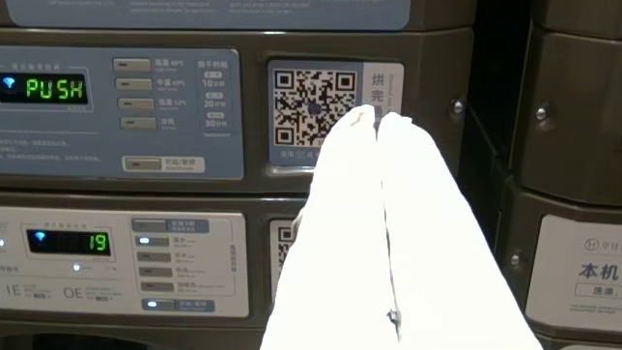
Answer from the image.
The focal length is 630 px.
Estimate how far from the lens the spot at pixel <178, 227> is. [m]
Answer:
0.520 meters
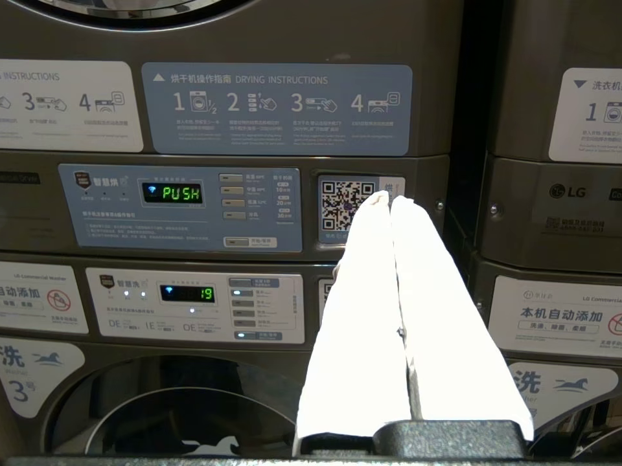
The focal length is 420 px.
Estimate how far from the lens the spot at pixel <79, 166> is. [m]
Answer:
0.514 meters
